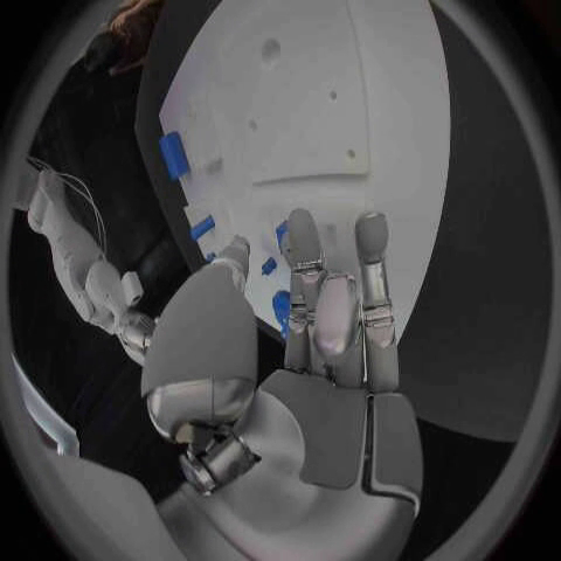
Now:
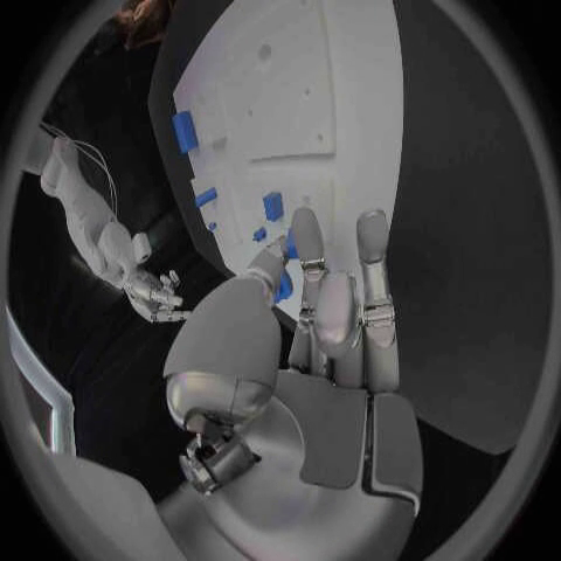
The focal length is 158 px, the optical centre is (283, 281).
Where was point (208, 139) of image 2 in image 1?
[201, 161]
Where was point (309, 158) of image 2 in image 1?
[334, 178]
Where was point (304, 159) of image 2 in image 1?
[327, 179]
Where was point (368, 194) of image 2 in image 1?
[407, 220]
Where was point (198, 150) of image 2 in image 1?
[190, 174]
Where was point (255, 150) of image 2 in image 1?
[262, 170]
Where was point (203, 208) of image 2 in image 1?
[201, 239]
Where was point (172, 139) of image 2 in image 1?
[161, 165]
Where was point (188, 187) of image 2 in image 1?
[182, 216]
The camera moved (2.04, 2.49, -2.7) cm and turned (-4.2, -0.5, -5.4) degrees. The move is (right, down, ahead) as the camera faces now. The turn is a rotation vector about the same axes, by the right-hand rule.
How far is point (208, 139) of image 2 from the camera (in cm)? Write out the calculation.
Same point in image 1: (201, 161)
Lens distortion: too large to triangulate
Depth by eye ~ 16.3 cm
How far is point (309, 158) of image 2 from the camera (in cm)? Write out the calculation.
Same point in image 1: (334, 178)
Lens distortion: too large to triangulate
Depth by eye ~ 12.5 cm
